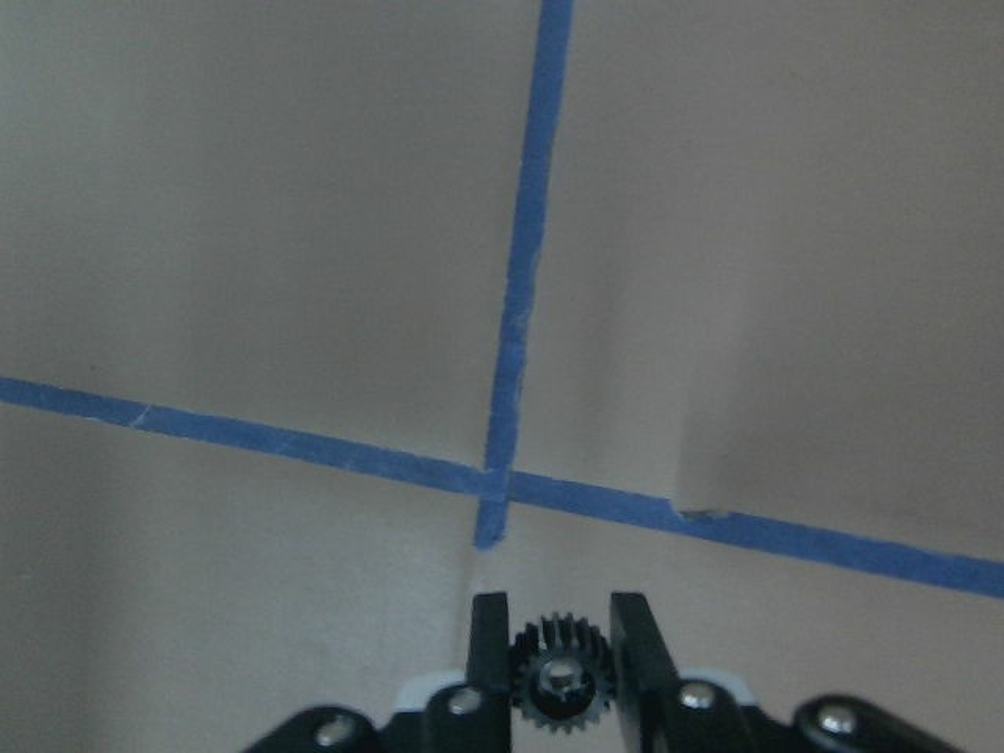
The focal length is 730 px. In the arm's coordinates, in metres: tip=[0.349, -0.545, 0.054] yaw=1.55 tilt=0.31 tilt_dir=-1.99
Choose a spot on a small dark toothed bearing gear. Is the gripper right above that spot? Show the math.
Small dark toothed bearing gear: at (562, 665)
Where the gripper would land: (558, 639)
Gap right in the image: about 0.003 m
Gap up in the image: about -0.002 m
Image right, in the arm's axes = (cos(yaw), sin(yaw)) = (cos(1.55), sin(1.55)) = (0.021, 1.000)
Image up, in the arm's axes = (-sin(yaw), cos(yaw)) = (-1.000, 0.021)
Move = gap right * image right + gap up * image up = 0.003 * (0.021, 1.000) + (-0.002) * (-1.000, 0.021) = (0.002, 0.003) m
Target = tip + move = (0.349, -0.545) + (0.002, 0.003) = (0.351, -0.542) m
Distance to move = sqrt(0.002^2 + 0.003^2) = 0.004 m
Lined up (within 0.02 m)? 0.004 < 0.02, so yes
